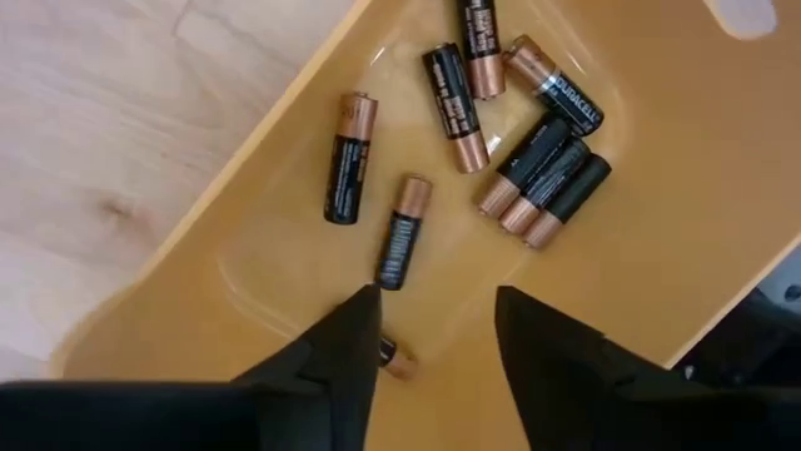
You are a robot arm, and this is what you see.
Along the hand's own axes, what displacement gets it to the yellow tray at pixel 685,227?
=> 8.9 cm to the right, 0.6 cm up and 3.7 cm forward.
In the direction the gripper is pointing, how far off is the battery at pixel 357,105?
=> 5.5 cm.
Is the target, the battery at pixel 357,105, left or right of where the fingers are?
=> Left.
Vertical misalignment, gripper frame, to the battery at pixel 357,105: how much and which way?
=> 4.6 cm up.
